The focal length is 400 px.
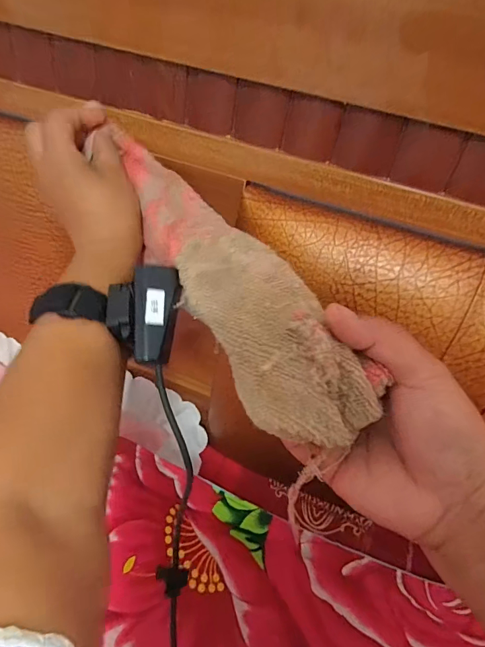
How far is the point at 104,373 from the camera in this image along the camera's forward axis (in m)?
0.26

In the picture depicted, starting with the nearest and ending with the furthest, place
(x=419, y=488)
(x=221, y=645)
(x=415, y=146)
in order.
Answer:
(x=419, y=488) < (x=415, y=146) < (x=221, y=645)

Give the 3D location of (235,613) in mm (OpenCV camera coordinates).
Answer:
(-6, 266, 367)

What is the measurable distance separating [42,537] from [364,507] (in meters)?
0.16

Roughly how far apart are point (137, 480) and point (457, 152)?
0.41 metres

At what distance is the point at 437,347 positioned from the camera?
317mm

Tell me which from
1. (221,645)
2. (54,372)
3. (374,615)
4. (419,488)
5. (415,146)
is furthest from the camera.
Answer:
(374,615)

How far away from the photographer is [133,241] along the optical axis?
0.33 m

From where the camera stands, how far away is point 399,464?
0.20m

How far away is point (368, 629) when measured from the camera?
37.5 centimetres

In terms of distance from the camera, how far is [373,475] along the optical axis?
20.0 centimetres

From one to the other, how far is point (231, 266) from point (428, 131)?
0.18m

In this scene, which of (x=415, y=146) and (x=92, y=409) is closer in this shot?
(x=92, y=409)

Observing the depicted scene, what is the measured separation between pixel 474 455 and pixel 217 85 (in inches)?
12.04

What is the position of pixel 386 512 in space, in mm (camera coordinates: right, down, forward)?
(70, 92, 195)

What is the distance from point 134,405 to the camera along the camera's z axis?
53.9cm

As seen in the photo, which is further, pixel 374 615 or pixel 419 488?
pixel 374 615

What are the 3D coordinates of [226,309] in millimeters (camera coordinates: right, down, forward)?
(-9, -8, 222)

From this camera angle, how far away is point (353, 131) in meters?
0.30

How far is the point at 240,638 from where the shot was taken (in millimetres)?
357

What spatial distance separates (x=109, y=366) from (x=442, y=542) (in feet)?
0.69

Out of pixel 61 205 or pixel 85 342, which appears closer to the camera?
pixel 85 342

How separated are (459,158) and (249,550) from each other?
398mm
